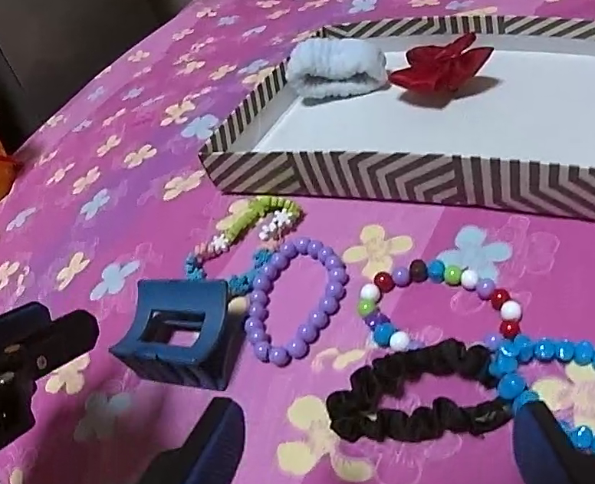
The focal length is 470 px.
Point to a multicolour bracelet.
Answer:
(442,304)

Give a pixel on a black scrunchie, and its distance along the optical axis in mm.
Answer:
[418, 396], 188 mm

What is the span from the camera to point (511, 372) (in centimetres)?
16.2

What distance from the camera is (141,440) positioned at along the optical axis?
22.0 centimetres

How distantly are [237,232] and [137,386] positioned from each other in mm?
115

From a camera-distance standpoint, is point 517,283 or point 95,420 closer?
point 517,283

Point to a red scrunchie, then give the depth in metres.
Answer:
(438, 67), 0.345 metres

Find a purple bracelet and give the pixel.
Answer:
(297, 304)

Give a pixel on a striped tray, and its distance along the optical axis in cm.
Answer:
(458, 188), 24.6 cm

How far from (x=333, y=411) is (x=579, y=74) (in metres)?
0.331

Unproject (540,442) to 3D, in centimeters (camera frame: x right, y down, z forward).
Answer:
(5.2, 4.4, 8.5)

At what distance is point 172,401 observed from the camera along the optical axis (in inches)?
9.10

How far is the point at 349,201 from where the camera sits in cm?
29.5

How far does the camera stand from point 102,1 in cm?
127.8

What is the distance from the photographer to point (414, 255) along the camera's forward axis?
0.804ft

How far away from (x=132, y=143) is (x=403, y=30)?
31.1cm

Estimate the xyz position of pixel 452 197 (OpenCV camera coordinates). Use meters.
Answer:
(0.086, -0.026, 0.254)

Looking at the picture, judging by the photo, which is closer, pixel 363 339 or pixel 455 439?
pixel 455 439

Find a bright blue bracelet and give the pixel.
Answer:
[588, 396]

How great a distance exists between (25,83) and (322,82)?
1.163 m

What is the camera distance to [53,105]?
4.080ft

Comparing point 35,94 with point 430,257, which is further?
point 35,94

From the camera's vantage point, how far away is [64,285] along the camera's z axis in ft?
1.149
